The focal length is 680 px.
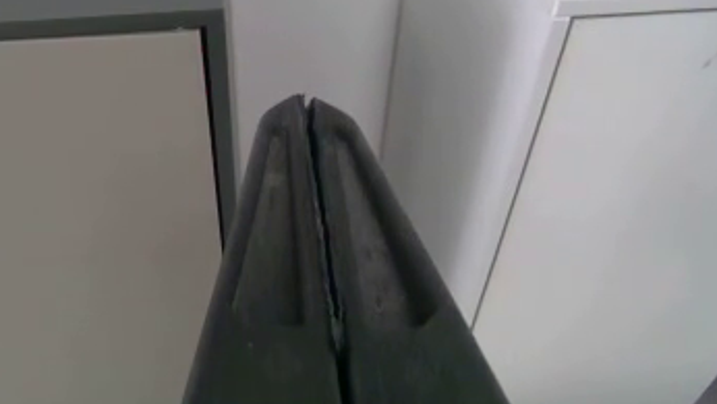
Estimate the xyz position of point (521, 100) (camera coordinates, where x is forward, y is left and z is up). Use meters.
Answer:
(0.428, -0.097, 0.062)

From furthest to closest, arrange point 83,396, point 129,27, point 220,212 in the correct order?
point 83,396
point 220,212
point 129,27

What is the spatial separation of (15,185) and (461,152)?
1.078 ft

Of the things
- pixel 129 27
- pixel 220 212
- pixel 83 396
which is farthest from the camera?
pixel 83 396

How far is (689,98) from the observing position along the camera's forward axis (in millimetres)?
446

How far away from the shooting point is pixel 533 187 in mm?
481

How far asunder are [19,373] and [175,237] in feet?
0.736

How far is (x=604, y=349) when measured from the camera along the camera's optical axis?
2.151 ft

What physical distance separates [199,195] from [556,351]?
0.370 metres

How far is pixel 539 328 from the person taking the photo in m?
0.614

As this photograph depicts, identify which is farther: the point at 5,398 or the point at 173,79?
the point at 5,398

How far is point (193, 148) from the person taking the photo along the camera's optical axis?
413 mm

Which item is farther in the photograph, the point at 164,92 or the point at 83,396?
the point at 83,396

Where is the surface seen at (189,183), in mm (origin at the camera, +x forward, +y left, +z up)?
(433, 110, 12)

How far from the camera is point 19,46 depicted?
1.116 ft

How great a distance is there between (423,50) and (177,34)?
12.11 inches

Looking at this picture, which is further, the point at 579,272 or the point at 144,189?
the point at 579,272

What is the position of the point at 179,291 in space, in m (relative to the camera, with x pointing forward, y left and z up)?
(0.510, 0.137, -0.068)

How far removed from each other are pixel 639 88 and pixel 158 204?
12.12 inches

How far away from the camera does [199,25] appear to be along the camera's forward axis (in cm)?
35.5

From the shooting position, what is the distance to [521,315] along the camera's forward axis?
596 millimetres

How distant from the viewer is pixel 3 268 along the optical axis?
463 millimetres

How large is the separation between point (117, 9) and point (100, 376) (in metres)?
0.360
